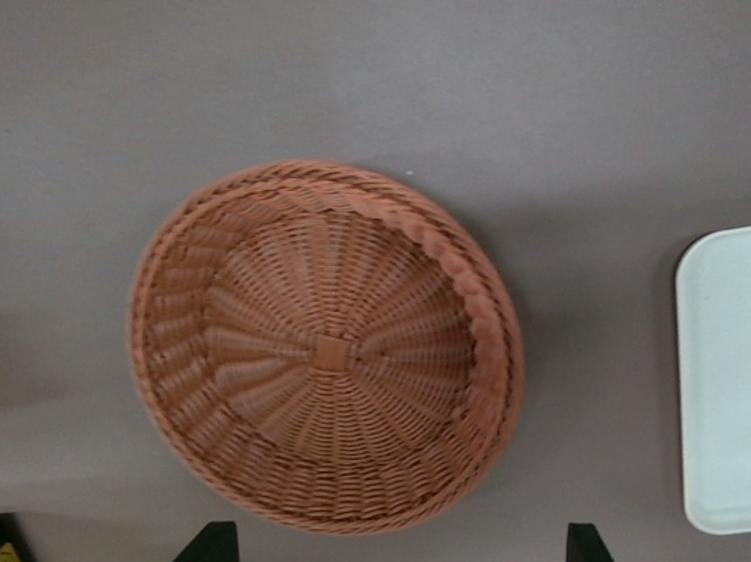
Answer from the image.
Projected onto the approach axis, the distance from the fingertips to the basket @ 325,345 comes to 28.1 cm.
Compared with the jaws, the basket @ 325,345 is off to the left.
